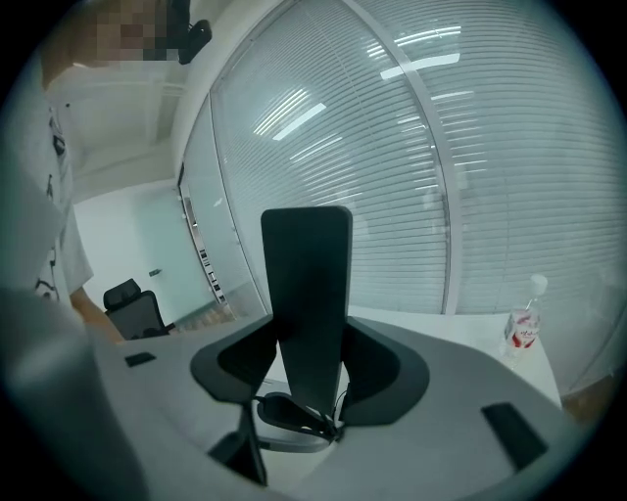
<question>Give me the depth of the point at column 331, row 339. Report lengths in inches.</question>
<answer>3.5 inches</answer>
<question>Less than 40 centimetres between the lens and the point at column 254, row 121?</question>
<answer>no</answer>
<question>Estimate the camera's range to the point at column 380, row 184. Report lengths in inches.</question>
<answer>15.3 inches</answer>
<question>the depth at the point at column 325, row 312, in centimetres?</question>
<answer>8.5 centimetres</answer>
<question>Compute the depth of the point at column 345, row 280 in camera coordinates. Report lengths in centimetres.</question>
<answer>7.7 centimetres</answer>
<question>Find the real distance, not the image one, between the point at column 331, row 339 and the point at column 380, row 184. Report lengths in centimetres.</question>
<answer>42.6 centimetres</answer>
